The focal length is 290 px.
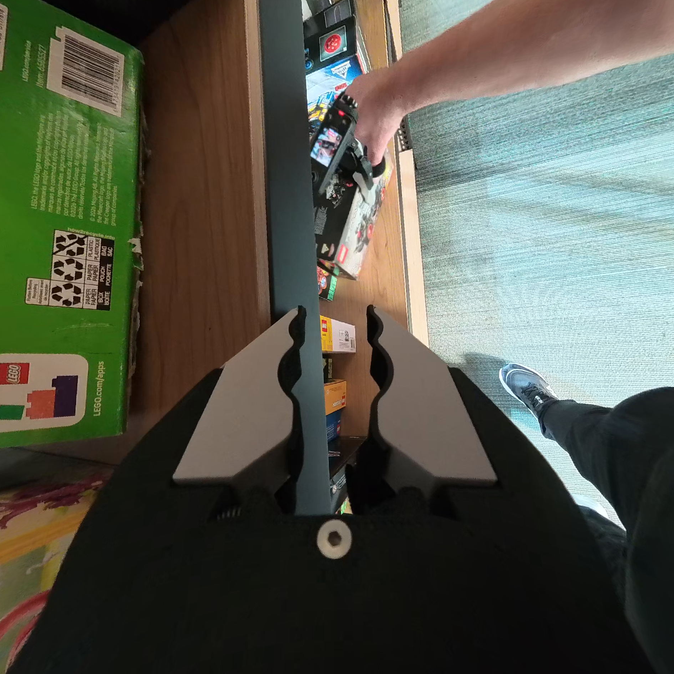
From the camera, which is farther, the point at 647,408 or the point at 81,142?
the point at 647,408

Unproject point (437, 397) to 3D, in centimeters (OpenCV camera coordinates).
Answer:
(2.9, 1.7, 8.2)

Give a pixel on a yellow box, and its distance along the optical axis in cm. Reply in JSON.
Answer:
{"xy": [337, 333], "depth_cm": 55.2}

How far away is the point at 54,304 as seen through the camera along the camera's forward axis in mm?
121

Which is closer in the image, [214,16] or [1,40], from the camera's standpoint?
[1,40]

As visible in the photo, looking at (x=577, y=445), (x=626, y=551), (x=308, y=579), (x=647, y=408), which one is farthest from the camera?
(x=577, y=445)

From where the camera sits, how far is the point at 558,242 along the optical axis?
108.7cm

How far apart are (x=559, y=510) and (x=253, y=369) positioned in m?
0.08

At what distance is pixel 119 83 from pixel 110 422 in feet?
0.53

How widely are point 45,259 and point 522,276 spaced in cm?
132.3

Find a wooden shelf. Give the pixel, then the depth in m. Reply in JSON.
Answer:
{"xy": [380, 293], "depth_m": 0.641}

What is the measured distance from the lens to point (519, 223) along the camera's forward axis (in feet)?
3.73

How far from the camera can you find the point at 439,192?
1.26m

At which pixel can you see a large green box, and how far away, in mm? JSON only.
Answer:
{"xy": [68, 218], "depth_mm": 126}

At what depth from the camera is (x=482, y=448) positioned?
0.224ft

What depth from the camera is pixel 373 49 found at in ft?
2.23

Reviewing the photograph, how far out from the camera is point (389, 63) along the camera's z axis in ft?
2.25

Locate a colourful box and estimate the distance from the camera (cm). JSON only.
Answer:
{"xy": [30, 553], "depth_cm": 9.0}

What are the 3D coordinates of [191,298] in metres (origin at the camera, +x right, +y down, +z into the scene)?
(-0.074, -0.019, 0.146)

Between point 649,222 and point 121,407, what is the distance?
1.51 metres

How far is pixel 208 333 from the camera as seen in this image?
141 millimetres
